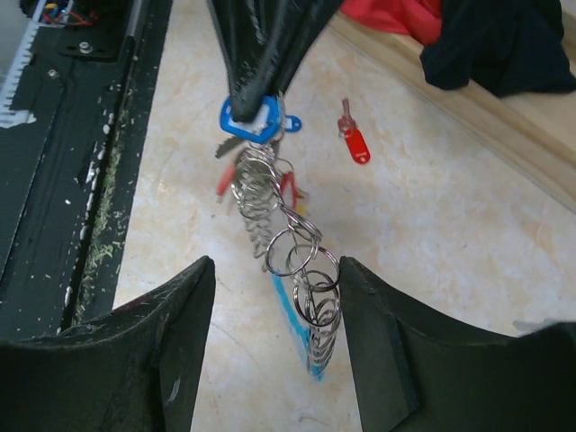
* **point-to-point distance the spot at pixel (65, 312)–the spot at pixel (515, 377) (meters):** 0.37
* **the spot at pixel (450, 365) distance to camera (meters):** 0.06
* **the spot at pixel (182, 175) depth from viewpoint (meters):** 0.39
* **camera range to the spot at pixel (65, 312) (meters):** 0.32
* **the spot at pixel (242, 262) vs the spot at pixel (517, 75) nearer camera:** spot at pixel (242, 262)
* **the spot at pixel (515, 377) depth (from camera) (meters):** 0.04
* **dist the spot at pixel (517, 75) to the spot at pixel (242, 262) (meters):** 0.41
